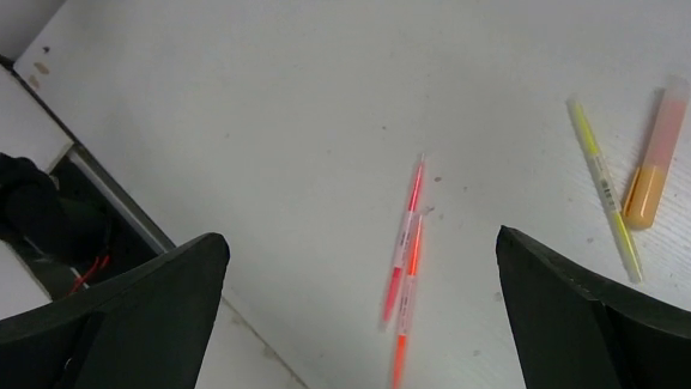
the yellow pen at (599, 171) lateral position vs fingertips:
Right 18 cm
sensor-to-yellow pen at (599, 171) distance:
37 cm
claw tip to the orange-pink highlighter at (644, 195) distance:
28 cm
